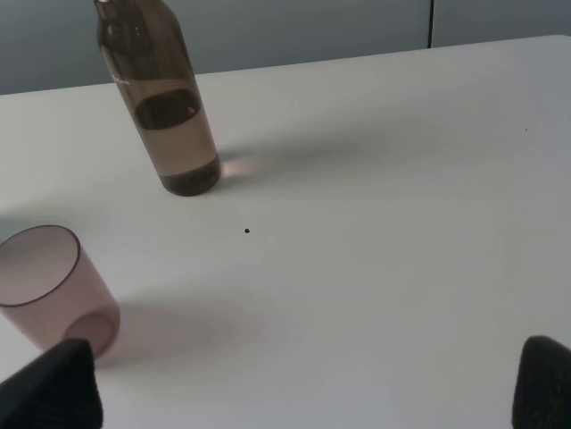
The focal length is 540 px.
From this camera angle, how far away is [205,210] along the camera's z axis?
521 millimetres

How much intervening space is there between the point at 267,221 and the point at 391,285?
0.131 metres

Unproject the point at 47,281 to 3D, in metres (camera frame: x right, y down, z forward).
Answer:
(-0.180, 0.049, 0.411)

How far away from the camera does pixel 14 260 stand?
0.393 metres

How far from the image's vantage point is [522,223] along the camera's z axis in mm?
466

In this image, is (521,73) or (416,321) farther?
(521,73)

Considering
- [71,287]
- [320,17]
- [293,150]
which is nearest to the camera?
[71,287]

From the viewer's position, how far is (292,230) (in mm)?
489

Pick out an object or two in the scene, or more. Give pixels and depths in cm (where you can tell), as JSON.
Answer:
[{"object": "pink-mauve cup", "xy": [50, 286]}, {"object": "bottle", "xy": [170, 116], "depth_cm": 47.1}]

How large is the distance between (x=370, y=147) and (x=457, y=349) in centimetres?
23.6

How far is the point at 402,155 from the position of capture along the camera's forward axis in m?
0.542

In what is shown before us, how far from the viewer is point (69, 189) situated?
0.568 metres

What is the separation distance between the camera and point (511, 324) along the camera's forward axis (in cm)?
40.3

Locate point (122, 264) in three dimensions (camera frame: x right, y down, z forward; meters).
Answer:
(-0.147, 0.044, 0.485)

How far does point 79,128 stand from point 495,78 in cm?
48.0

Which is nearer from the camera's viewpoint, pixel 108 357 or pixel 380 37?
pixel 108 357

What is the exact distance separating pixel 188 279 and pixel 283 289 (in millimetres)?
83

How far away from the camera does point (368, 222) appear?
48.5 cm
